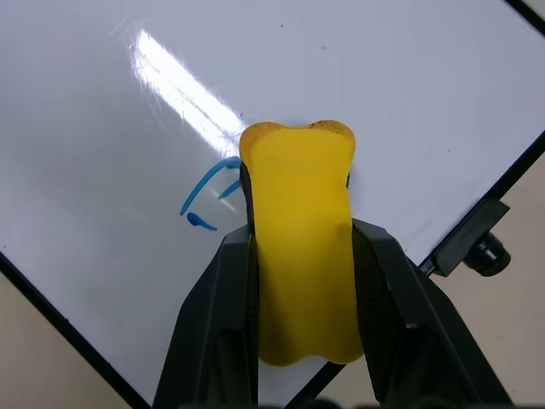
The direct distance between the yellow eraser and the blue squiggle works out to 1.9 inches.
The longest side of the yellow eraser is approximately 2.5 inches.
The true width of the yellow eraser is 1.0 inches.
